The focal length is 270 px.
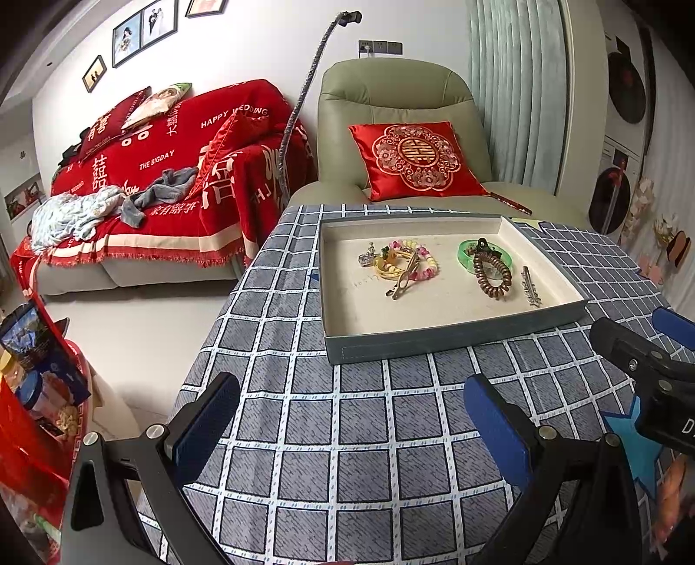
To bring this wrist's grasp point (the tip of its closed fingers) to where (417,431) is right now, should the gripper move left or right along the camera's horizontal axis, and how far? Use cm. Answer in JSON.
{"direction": "right", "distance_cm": 4.8}

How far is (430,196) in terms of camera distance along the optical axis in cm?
78.6

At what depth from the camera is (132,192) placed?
119.8 cm

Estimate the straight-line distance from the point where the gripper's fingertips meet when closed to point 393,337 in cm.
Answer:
7.6

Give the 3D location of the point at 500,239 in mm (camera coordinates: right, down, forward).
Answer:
(242, -93, 377)

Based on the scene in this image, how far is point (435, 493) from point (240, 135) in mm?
1114

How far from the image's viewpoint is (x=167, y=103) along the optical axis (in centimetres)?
97.8

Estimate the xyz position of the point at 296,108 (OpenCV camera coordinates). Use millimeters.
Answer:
(-150, -518, 593)

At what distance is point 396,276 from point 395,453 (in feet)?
0.615

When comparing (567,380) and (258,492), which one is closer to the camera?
(258,492)

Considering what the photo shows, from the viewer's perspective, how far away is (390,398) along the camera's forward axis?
192mm

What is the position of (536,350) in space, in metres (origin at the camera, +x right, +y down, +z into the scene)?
(0.181, 0.052, 0.212)

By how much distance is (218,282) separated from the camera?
124.6 cm

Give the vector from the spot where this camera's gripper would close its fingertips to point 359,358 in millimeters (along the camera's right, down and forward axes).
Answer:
(8, 15, 83)

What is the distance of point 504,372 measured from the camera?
0.653 feet

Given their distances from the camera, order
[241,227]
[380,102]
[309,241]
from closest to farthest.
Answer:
[309,241] < [241,227] < [380,102]

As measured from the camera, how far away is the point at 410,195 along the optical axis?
0.786 m

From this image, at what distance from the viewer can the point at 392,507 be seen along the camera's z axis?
0.421ft

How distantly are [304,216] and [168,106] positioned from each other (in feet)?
4.860

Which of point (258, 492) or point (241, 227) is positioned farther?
point (241, 227)

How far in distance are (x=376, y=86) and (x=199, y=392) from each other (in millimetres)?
1218

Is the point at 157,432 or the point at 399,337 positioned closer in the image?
the point at 157,432

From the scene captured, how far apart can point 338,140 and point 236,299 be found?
0.921 metres

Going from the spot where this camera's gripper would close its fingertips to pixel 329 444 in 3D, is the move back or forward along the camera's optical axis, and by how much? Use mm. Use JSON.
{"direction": "forward", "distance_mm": 35}

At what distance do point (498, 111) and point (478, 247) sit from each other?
119.1 cm

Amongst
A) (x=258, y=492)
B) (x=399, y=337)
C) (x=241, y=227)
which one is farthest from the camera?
(x=241, y=227)

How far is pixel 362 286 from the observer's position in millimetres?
290
